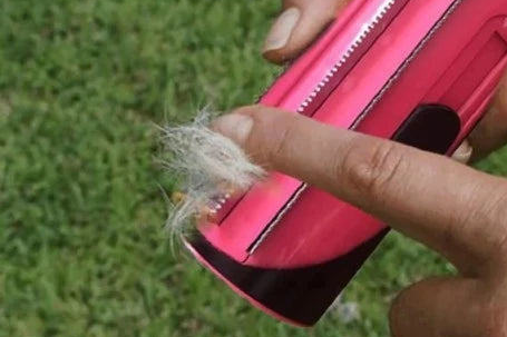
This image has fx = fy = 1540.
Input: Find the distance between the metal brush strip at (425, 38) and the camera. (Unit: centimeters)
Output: 42.8 centimeters
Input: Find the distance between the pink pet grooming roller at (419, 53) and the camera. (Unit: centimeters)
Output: 42.8 centimeters
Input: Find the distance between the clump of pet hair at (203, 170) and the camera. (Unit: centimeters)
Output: 41.5 centimeters
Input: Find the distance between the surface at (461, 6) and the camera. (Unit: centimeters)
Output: 43.1 centimeters
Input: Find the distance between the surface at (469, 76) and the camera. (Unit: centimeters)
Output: 44.7 centimeters
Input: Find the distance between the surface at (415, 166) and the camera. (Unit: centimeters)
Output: 38.4 centimeters
